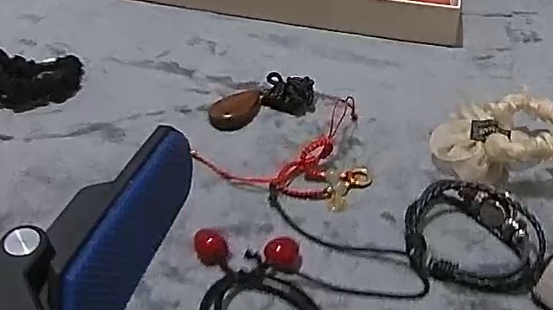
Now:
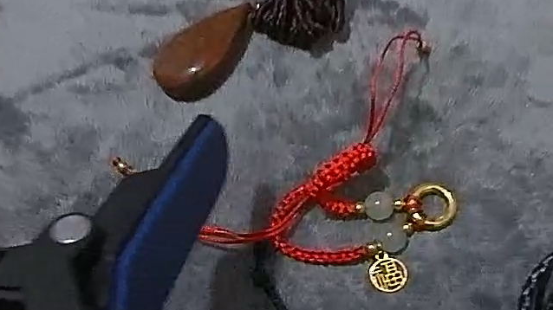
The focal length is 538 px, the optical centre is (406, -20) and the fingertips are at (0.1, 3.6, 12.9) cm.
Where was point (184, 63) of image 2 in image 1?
[223, 113]
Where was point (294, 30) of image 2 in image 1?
[287, 101]
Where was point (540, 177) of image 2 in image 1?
[416, 169]
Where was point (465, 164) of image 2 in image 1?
[377, 162]
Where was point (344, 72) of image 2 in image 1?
[312, 123]
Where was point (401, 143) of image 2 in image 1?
[343, 152]
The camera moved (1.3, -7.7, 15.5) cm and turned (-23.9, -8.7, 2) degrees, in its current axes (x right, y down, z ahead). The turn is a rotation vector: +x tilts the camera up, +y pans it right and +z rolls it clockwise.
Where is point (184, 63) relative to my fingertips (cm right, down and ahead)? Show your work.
Match in image 1: (223, 113)
Lens distortion: large, but it mostly cancels out here
Without the rotation = (223, 113) rotated by (23.9, 8.7, -2) degrees = (314, -111)
Shift in y = -111 − 63 = -174 px
Pixels from centre = -111 − (-20) = -91 px
Depth = (focal length × move down − pixels from centre × move ahead) / shift = (538 × (-7.7) − (-91) × 15.5) / (-174) = (-4142.6 − (-1410.5)) / (-174) = -2732.1 / (-174) = 15.7 cm
Right of the camera ≈ -7.0 cm
Down from the camera ≈ 2.6 cm
Offset = (right, down, depth) − fingertips = (-7.0, 2.6, 15.7) − (0.1, 3.6, 12.9) = (-7.1, -1.0, 2.8) cm
Would closing now pinch that exact spot? no
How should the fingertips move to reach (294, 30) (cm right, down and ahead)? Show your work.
Match in image 1: (287, 101)
Lens distortion: small
Without the rotation = (287, 101) rotated by (23.9, 8.7, -2) degrees = (372, -125)
Shift in y = -125 − 30 = -155 px
Pixels from centre = -125 − (-20) = -105 px
Depth = (focal length × move down − pixels from centre × move ahead) / shift = (538 × (-7.7) − (-105) × 15.5) / (-155) = (-4142.6 − (-1627.5)) / (-155) = -2515.1 / (-155) = 16.2 cm
Right of the camera = (x − centre x) × depth / focal length = (294 − 406) × 16.2 / 538 = -3.4 cm
Down from the camera = (y − centre y) × depth / focal length = (30 − (-20)) × 16.2 / 538 = 1.5 cm
Offset = (right, down, depth) − fingertips = (-3.4, 1.5, 16.2) − (0.1, 3.6, 12.9) = (-3.5, -2.1, 3.3) cm
Would closing now pinch that exact spot? no
